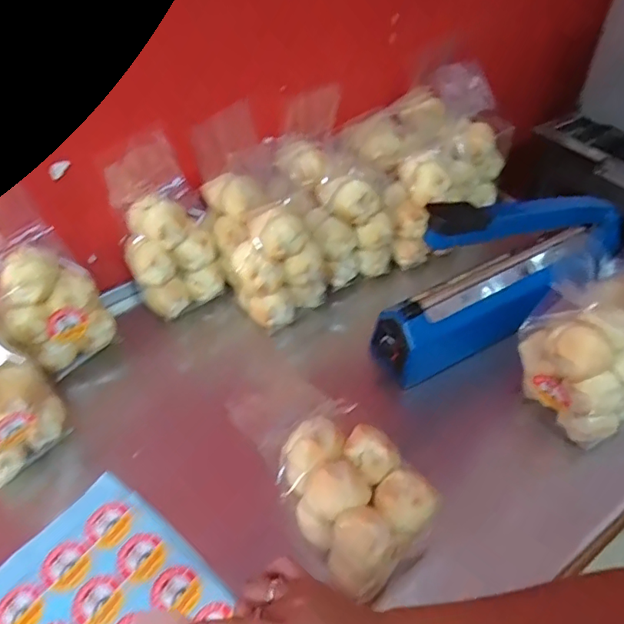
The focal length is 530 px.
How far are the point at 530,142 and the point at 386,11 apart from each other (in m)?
0.401

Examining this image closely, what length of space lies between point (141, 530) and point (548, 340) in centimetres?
42.7

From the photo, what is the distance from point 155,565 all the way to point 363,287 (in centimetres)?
42.5

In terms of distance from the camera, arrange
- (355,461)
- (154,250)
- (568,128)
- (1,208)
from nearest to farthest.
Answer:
(355,461)
(1,208)
(154,250)
(568,128)

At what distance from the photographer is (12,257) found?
0.585 m

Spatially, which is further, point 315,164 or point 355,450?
point 315,164

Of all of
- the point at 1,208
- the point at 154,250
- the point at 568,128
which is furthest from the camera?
the point at 568,128

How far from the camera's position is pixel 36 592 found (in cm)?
47.6

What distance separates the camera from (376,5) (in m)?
1.091

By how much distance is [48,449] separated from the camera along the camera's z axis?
0.577 metres

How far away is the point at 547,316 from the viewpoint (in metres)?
0.507

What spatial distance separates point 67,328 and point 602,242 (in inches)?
25.52

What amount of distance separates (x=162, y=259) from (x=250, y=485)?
0.300 m

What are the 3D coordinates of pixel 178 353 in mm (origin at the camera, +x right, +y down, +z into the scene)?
(-175, 54, 702)

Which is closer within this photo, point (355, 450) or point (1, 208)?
point (355, 450)

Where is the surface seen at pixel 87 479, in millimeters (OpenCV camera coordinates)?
(-238, 178, 566)

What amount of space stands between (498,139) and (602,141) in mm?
267

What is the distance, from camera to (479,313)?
612mm

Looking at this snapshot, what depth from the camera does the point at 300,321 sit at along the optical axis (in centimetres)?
69.8

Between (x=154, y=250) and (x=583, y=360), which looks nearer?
(x=583, y=360)

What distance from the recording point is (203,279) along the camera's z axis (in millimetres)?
694

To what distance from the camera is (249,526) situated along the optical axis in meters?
0.652

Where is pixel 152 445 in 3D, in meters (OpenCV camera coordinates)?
(-0.200, 0.167, 0.670)
